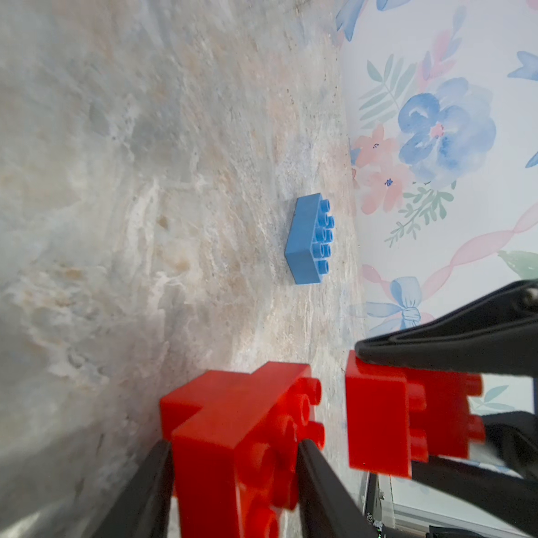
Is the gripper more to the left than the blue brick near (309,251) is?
yes

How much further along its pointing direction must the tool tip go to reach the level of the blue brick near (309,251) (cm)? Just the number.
13.1

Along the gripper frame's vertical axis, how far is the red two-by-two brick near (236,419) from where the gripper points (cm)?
up: 1.9

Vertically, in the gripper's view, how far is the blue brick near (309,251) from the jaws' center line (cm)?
up: 0.9

